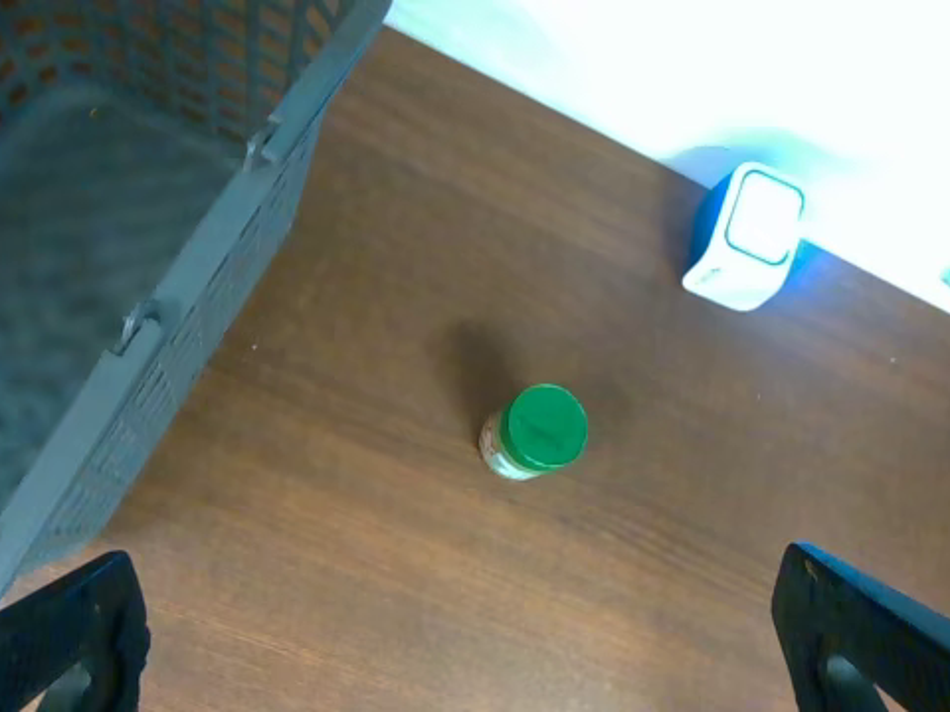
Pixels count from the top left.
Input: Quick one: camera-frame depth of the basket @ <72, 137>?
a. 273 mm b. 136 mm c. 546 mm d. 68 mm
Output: c
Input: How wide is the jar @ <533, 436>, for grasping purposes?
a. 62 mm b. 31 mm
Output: a
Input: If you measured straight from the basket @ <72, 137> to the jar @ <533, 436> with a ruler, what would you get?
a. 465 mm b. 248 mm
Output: a
